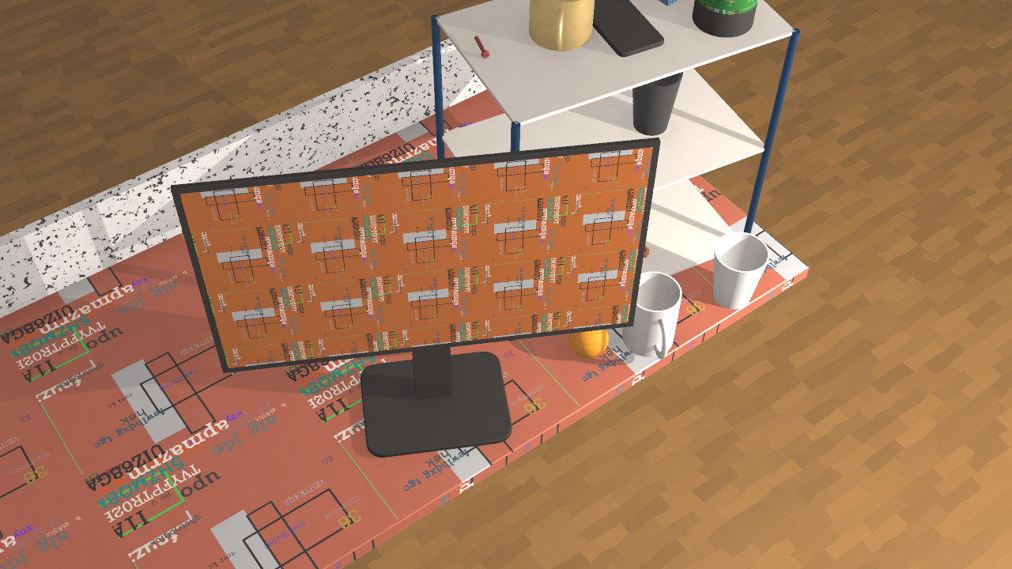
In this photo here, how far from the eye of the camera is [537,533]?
8.833 feet

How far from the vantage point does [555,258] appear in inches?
63.24

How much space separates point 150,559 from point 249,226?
52.2 cm

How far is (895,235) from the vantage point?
3305mm

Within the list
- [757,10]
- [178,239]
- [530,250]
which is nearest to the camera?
[530,250]

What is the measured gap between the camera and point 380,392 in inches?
72.14

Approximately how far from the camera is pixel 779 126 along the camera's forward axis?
359.0cm

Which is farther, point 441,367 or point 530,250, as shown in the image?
point 441,367

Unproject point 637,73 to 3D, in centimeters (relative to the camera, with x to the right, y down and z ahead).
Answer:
(18.1, -29.0, 163.7)

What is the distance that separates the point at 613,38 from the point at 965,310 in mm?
1848

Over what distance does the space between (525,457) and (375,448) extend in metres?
1.097

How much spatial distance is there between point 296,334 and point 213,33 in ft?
8.086

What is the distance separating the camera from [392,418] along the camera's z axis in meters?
1.801

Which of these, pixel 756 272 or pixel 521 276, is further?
pixel 756 272

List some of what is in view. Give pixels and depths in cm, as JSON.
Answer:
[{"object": "mug", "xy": [560, 23], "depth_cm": 159.9}]

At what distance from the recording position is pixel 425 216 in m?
1.508

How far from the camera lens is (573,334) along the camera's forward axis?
6.114ft

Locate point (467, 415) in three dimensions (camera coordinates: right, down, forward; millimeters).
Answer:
(-58, 199, 1807)
